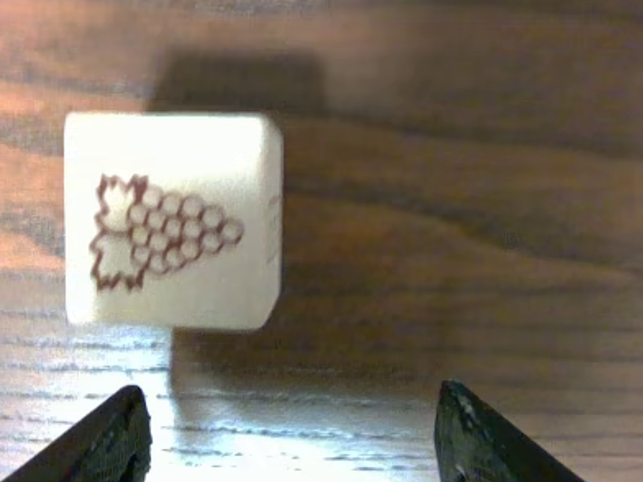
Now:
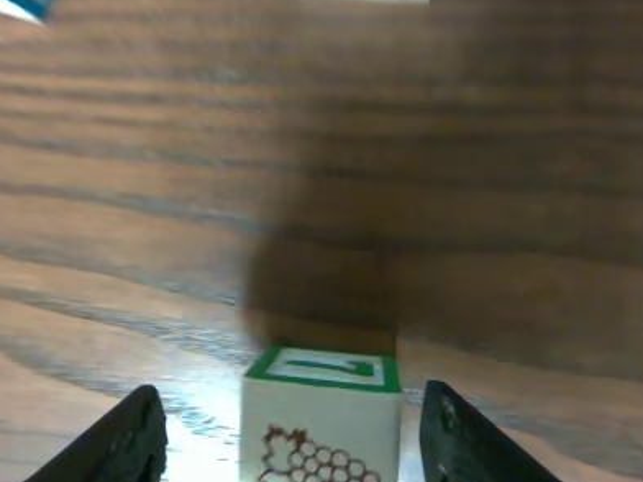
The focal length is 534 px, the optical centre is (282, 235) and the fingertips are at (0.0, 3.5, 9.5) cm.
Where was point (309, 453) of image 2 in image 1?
[152, 204]
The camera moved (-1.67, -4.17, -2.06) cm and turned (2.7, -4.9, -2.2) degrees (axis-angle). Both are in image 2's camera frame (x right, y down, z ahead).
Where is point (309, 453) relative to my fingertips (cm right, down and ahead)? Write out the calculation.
Match in image 1: (152, 204)
Lens distortion: small
Corrected for the turn = (152, 204) rotated by (-2.7, 4.9, 2.2) degrees = (200, 226)
Shift in y = 226 - 453 = -227 px
Pixels from centre = 226 - 235 = -9 px
Depth = (focal length * move down - pixels from centre * move ahead) / shift = (534 * (-4.17) - (-9) * (-2.06)) / (-227) = (-2226.78 - 18.54) / (-227) = -2245.32 / (-227) = 9.9 cm
Right of the camera = (x - centre x) * depth / focal length = (309 - 282) * 9.9 / 534 = 0.5 cm
Down from the camera = (y - centre y) * depth / focal length = (453 - 235) * 9.9 / 534 = 4.0 cm
Offset = (right, down, depth) - fingertips = (0.5, 4.0, 9.9) - (0.0, 3.5, 9.5) = (0.5, 0.5, 0.4) cm
If I closed now, would that point be between the fingertips? yes
